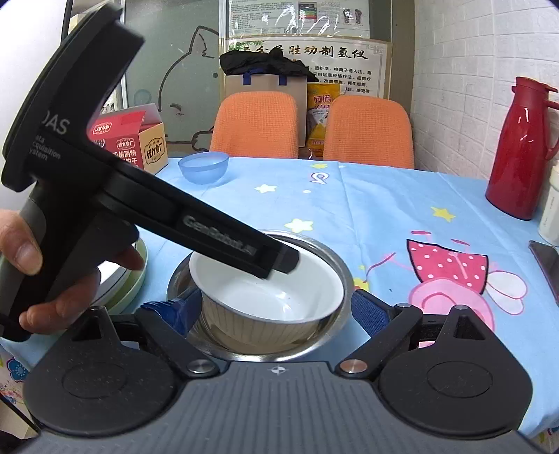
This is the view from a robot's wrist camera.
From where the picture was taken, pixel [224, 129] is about 99.8 cm away.
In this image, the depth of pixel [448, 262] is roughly 27.3 cm.
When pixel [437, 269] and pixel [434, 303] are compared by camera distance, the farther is pixel [437, 269].
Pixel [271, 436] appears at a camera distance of 3.6 cm.
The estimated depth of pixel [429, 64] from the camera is 91.4 cm.
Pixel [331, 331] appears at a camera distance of 13.8 cm.
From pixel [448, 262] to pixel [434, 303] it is 7.8 cm.
